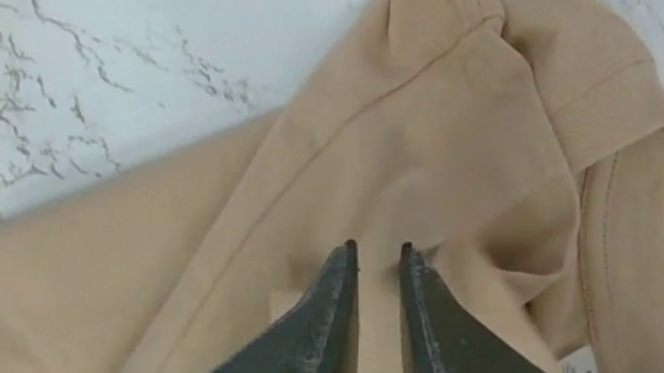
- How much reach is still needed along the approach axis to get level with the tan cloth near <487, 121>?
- 7.7 cm
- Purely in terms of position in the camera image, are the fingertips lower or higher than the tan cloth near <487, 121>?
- lower
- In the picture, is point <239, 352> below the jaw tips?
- yes
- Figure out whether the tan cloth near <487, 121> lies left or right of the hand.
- right
